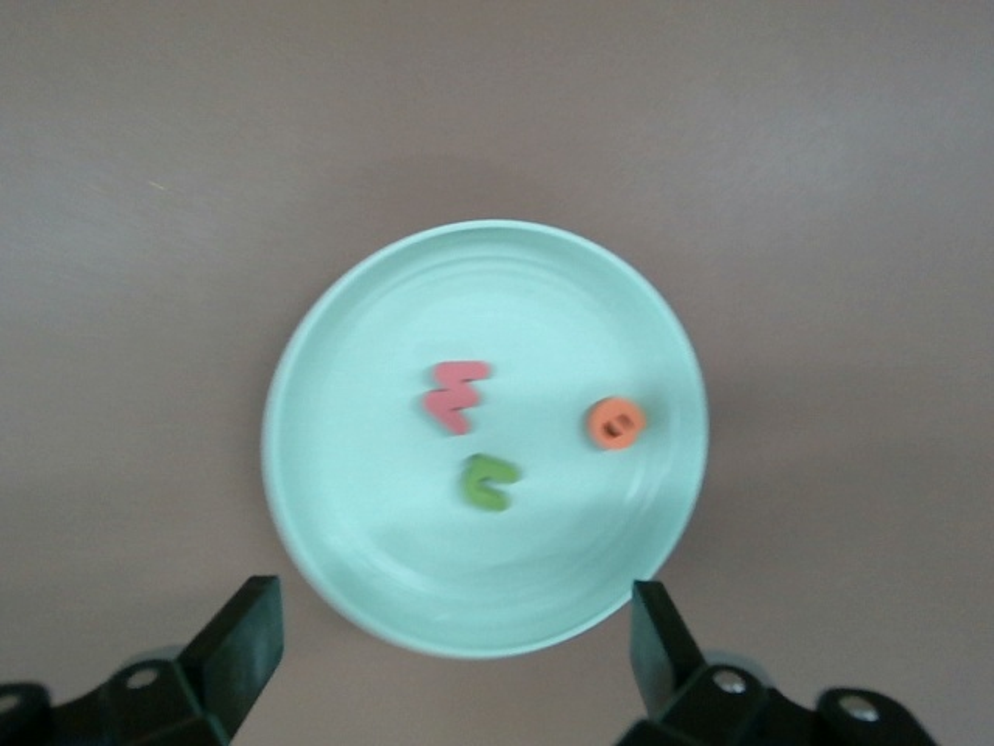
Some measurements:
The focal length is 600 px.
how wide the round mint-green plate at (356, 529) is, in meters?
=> 0.201
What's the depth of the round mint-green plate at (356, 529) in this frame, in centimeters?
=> 28.0
